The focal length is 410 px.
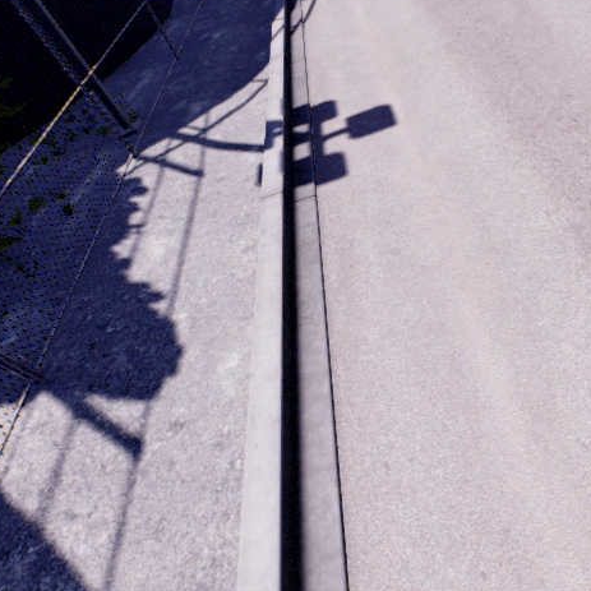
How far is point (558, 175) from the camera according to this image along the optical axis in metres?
4.31

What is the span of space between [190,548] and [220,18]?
15.7 meters

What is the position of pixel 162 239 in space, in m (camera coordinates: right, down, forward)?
(-2.12, -0.90, 6.87)

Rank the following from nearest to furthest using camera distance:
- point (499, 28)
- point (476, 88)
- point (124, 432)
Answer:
point (124, 432)
point (476, 88)
point (499, 28)

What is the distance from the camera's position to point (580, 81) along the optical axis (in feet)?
16.9

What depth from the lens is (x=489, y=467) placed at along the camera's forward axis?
9.38 feet

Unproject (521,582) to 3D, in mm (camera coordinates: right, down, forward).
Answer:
(1423, 1807, 2400)

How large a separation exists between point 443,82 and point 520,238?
369 cm

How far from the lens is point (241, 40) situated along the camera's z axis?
12068 millimetres

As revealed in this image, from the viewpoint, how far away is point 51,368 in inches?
217

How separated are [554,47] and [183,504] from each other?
303 inches

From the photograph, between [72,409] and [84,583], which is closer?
[84,583]

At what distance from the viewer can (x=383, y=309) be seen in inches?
163

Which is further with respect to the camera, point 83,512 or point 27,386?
point 27,386

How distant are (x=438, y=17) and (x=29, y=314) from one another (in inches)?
356

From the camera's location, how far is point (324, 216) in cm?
546

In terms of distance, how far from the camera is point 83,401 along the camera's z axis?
5032mm

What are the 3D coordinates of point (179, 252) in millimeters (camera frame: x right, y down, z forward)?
(-1789, -668, 6605)

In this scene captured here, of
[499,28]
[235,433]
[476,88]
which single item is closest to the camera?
[235,433]

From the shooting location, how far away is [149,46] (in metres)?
14.9

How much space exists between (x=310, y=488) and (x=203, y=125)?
8.11 meters

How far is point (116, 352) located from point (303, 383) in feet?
9.30

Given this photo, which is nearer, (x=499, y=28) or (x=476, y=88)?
(x=476, y=88)
